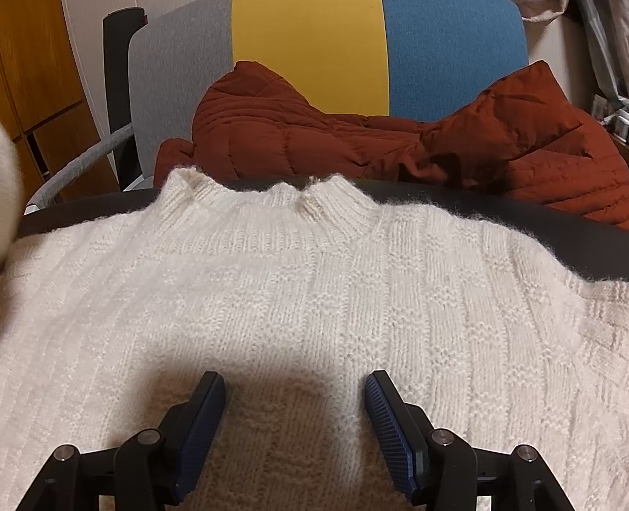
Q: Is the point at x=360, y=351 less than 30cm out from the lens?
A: yes
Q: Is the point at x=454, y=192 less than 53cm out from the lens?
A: yes
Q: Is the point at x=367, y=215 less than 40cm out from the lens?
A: yes
